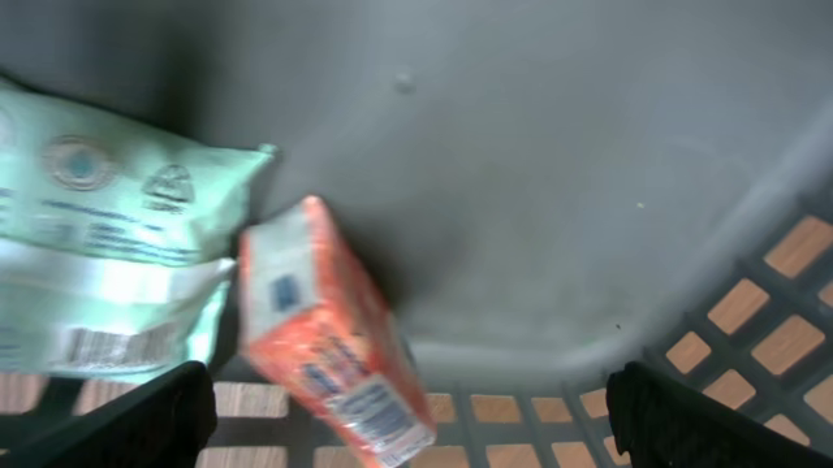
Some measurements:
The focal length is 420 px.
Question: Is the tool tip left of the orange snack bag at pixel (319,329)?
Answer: No

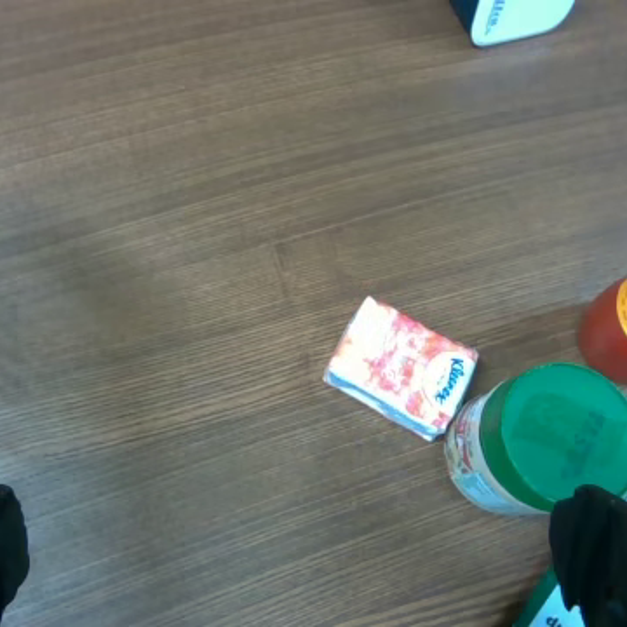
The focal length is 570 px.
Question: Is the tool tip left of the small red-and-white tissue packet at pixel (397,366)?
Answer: Yes

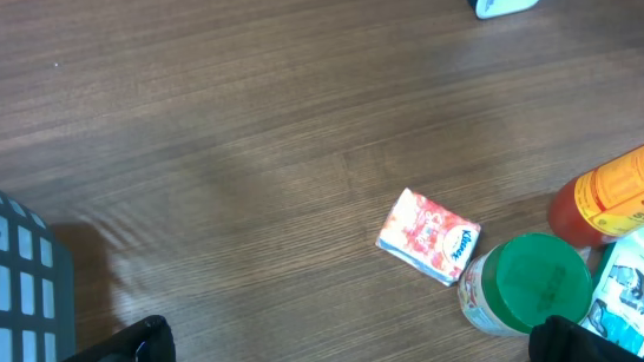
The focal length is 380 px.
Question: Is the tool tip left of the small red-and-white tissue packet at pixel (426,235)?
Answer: Yes

